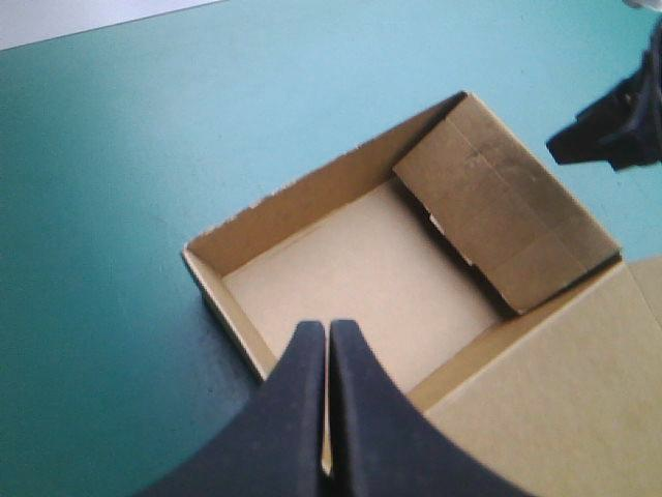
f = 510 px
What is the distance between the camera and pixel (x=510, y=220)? Looks like 16.5 in.
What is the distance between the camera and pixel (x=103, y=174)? Looks like 19.0 in.
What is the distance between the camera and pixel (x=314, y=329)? Looks like 4.3 in.
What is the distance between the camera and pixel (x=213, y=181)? Looks like 19.3 in.
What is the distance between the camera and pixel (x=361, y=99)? Looks like 21.4 in.
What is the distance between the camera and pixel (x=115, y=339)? Looks like 16.8 in.
